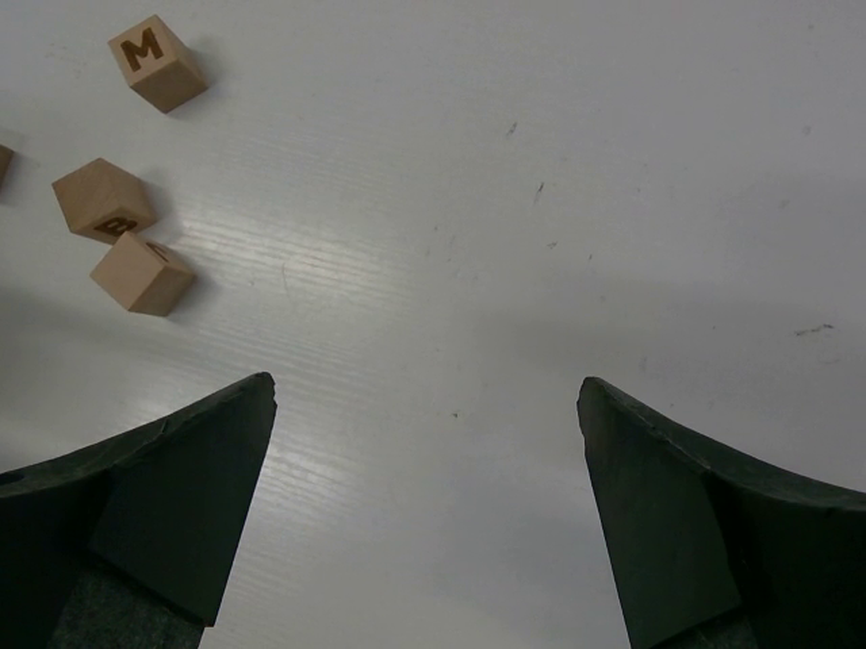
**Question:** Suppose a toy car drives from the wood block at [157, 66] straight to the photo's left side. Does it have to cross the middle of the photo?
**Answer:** no

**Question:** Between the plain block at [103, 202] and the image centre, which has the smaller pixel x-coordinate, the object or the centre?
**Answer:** the object

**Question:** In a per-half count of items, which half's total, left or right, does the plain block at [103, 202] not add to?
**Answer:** right

